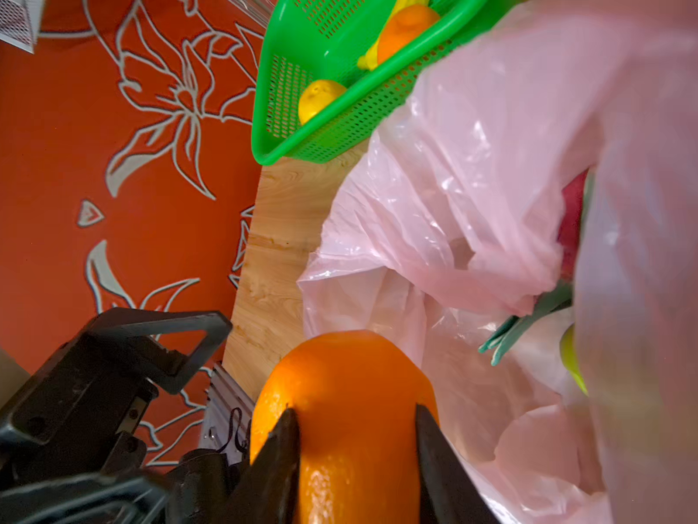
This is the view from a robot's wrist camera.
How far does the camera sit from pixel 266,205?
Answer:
approx. 0.590m
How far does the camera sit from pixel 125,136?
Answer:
approx. 0.520m
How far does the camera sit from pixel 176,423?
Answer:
approx. 0.621m
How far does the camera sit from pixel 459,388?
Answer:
approx. 0.235m
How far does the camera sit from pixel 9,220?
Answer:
approx. 0.443m
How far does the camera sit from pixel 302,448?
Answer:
approx. 0.079m
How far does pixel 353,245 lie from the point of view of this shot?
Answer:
approx. 0.173m
